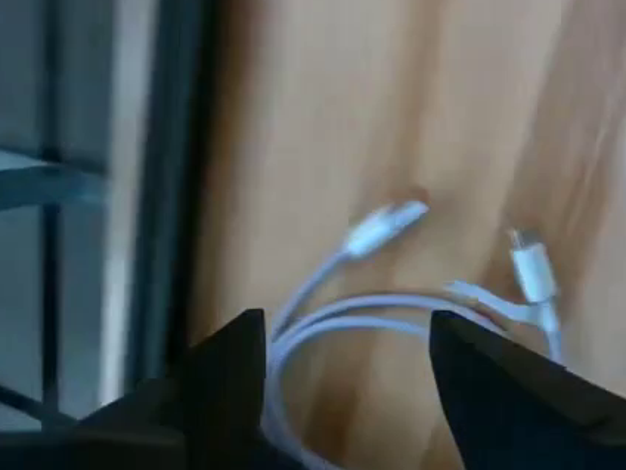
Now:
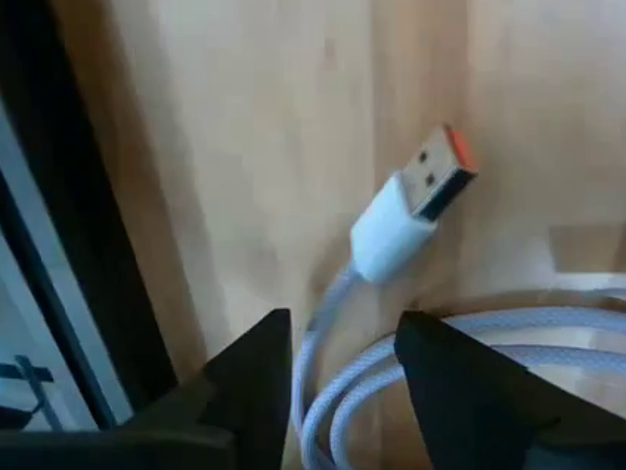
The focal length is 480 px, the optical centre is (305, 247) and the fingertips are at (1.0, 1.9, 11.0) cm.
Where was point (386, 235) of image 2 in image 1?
[372, 232]
